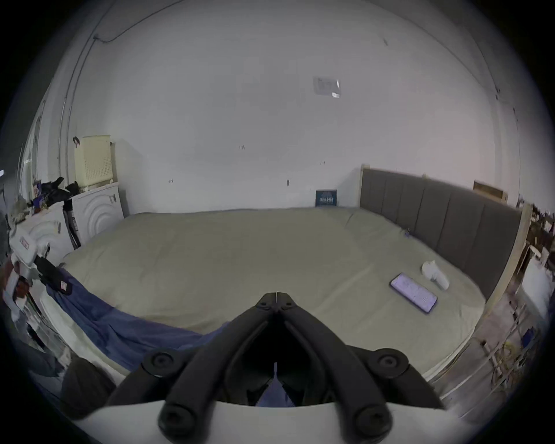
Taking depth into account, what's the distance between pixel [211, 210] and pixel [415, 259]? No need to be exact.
~134cm
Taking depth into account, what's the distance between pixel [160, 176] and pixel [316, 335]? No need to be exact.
~156cm
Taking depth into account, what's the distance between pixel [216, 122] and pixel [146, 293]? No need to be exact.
~118cm
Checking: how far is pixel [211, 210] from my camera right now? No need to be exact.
~126cm
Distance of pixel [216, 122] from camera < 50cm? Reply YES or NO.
NO
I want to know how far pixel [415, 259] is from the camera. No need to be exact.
~47cm
